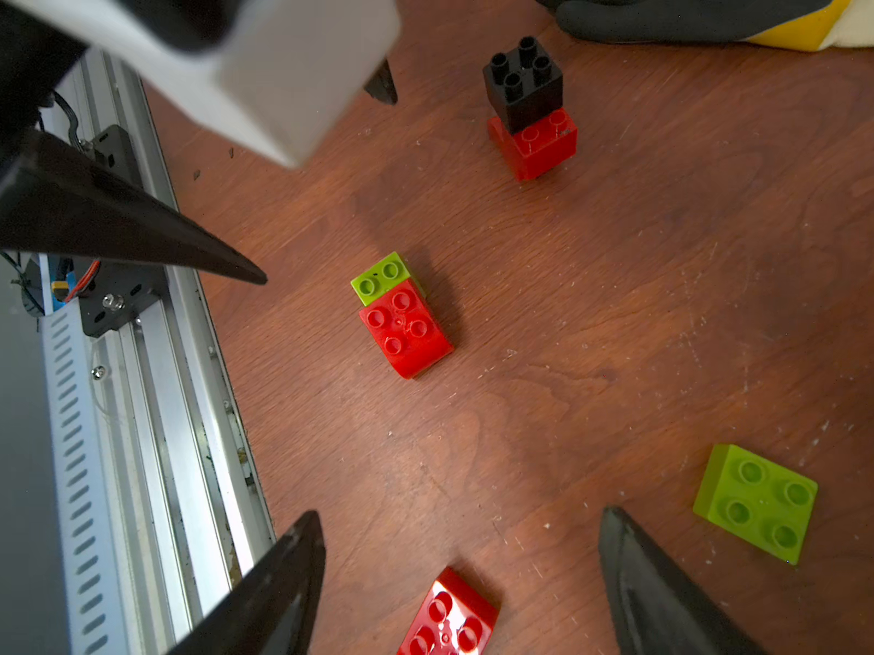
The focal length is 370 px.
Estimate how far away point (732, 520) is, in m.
0.145
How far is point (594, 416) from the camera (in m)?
0.187
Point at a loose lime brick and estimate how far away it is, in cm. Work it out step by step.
Location: (757, 501)
Edges: (740, 538), (775, 463)
Apparent span = sqrt((775 - 740)**2 + (538 - 463)**2) = 83 px
Actual span ~ 3.2 cm
Depth = focal length * actual span / apparent span = 370 * 3.2 / 83 = 14.3 cm
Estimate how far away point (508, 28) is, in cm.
26.3
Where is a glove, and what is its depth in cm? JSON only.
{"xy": [753, 22], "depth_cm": 20.7}
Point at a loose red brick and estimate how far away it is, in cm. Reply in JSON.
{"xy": [451, 615], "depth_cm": 16.2}
